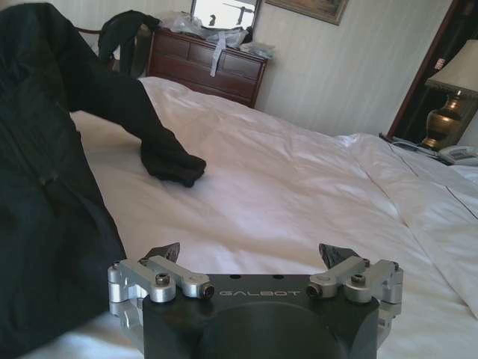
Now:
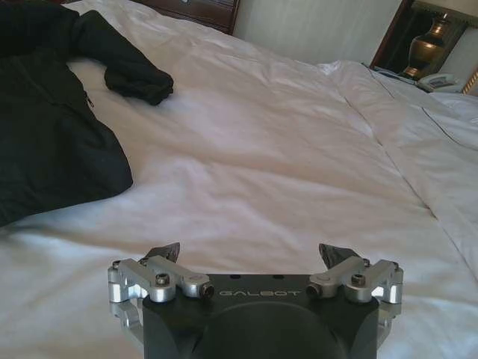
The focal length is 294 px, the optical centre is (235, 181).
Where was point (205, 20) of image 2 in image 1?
[230, 91]
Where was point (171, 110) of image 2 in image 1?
[200, 190]
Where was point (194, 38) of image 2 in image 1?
[221, 113]
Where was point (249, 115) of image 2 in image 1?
[274, 196]
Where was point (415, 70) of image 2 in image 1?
[433, 141]
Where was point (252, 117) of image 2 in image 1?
[277, 197]
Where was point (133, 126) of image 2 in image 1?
[165, 209]
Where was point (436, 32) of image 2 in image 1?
[451, 107]
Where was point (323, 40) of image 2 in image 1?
[341, 109]
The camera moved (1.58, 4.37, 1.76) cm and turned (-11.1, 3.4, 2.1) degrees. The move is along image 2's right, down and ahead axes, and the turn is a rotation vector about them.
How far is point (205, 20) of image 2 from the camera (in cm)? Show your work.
Match in image 1: (230, 91)
Lens distortion: small
Corrected for the turn = (230, 91) rotated by (11.1, -3.4, -2.1) degrees = (207, 24)
Shift in y = 24 - 20 = 4 px, too small to triangulate
Depth ≈ 270.7 cm
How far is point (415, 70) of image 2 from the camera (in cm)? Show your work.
Match in image 1: (433, 141)
Lens distortion: small
Corrected for the turn = (433, 141) rotated by (11.1, -3.4, -2.1) degrees = (415, 76)
Shift in y = 76 - 70 = 6 px, too small to triangulate
Depth ≈ 207.7 cm
